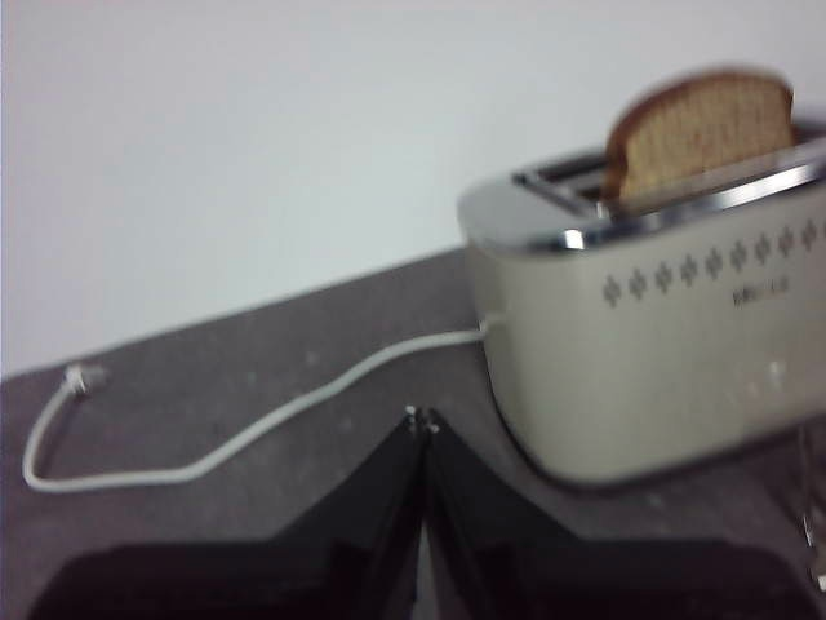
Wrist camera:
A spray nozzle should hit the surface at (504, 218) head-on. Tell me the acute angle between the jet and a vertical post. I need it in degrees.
About 3°.

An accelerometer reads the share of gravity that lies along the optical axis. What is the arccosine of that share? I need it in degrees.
About 65°.

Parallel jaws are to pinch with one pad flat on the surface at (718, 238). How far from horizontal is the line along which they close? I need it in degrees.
About 1°.

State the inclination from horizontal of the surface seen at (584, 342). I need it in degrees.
About 90°.

